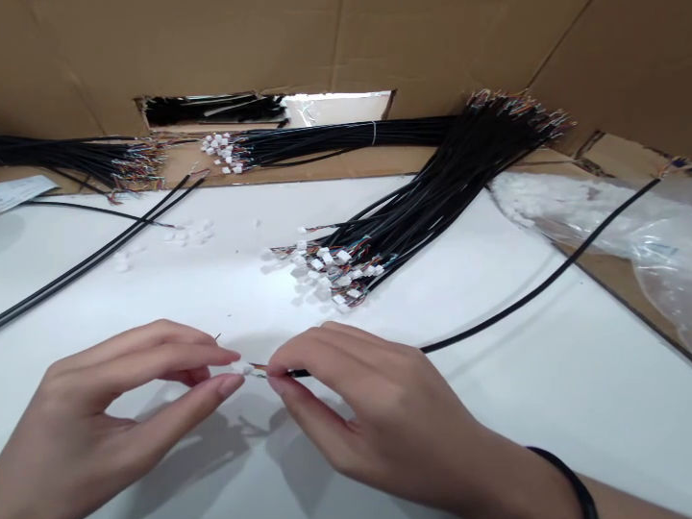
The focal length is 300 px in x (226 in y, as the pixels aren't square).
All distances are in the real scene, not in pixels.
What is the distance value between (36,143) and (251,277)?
387 millimetres

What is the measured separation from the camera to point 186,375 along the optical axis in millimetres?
178

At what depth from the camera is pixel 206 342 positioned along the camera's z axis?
0.553ft

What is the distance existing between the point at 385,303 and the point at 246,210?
20.7 cm

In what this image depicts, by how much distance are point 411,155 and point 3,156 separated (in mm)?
585

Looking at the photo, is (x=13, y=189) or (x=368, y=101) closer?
(x=13, y=189)

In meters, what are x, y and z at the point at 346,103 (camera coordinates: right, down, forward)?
(0.005, -0.434, 0.602)

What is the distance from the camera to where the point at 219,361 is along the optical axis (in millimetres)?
159

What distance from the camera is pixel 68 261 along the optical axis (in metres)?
0.256

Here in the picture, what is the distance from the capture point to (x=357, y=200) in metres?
0.394

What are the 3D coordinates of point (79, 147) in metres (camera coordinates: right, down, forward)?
(-0.354, -0.196, 0.325)

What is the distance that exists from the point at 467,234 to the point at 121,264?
37.3 cm

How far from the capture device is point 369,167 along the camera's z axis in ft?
1.448

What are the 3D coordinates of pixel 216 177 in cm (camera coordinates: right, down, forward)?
(-17.7, -14.8, 37.8)

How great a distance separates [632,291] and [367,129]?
0.388 m

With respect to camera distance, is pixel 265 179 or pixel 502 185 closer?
pixel 265 179

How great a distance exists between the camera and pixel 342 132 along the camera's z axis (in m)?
0.440

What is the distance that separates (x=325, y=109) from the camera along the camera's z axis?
0.581 m

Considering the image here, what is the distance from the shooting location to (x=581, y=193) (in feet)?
1.439

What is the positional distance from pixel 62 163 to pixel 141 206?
15.9 centimetres
